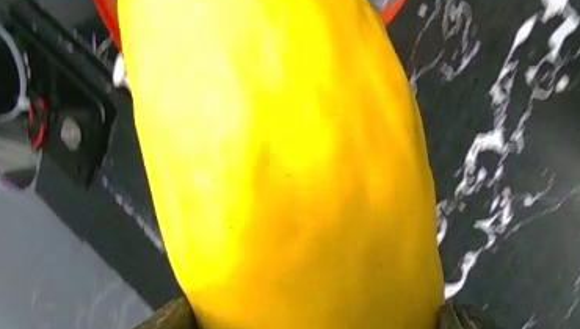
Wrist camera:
The yellow fruit @ (281, 135) sits 12.1 centimetres from the camera.
The z-distance from the camera to point (134, 154) is 45.4 centimetres.
Comparing point (439, 148) with point (47, 295), the object at greater depth is point (47, 295).
Straight-line distance, point (47, 295) to the yellow fruit @ (281, 135): 48.6 centimetres.
The depth of point (85, 216) is 50.0 centimetres.
